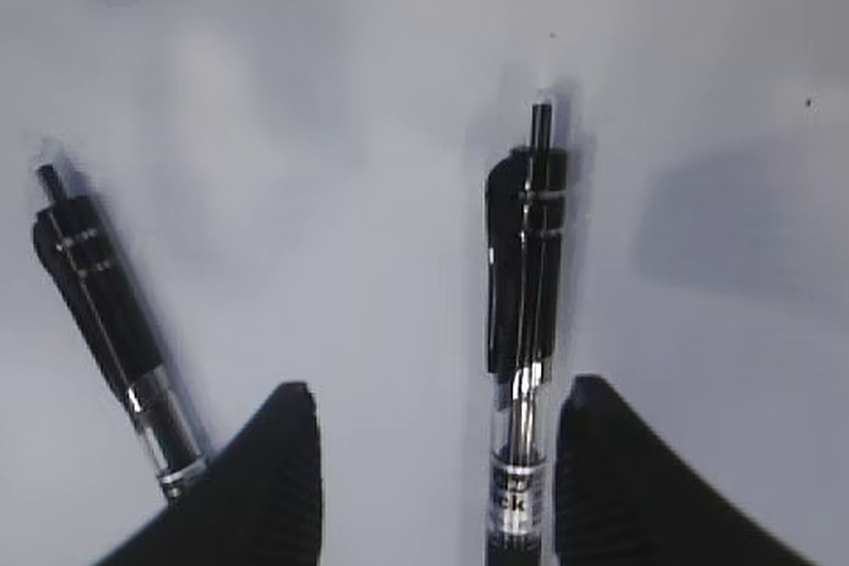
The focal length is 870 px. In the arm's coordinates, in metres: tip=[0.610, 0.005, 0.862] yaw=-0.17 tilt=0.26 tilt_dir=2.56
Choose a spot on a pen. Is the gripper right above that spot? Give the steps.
Pen: at (76, 252)
Going straight down, the gripper lands at: (493, 260)
Offset right in the image: about -0.093 m
Offset up in the image: about -0.006 m
Image right, in the arm's axes = (cos(yaw), sin(yaw)) = (cos(-0.17), sin(-0.17)) = (0.986, -0.169)
Image up, in the arm's axes = (-sin(yaw), cos(yaw)) = (0.169, 0.986)
Move = offset right * image right + offset up * image up = -0.093 * (0.986, -0.169) + (-0.006) * (0.169, 0.986) = (-0.093, 0.010) m
Goal = tip + move = (0.610, 0.005) + (-0.093, 0.010) = (0.517, 0.015) m
Length of the move = sqrt((-0.093)^2 + 0.010^2) = 0.094 m
Lined up (within 0.02 m)? 0.094 >= 0.02, so no
